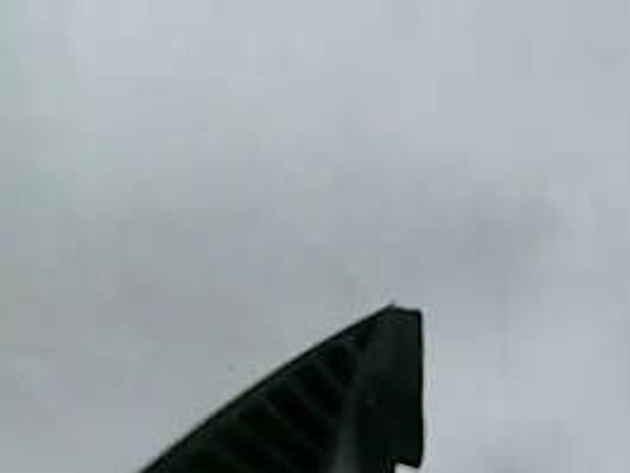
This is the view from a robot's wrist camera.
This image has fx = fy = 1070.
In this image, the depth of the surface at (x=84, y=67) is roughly 174 millimeters.
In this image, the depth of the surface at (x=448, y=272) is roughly 162 millimeters.
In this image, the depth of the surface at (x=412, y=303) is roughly 163 millimeters.
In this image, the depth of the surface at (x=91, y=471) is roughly 173 millimeters.
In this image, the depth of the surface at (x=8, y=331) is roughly 175 millimeters.
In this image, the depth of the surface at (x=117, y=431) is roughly 172 millimeters.
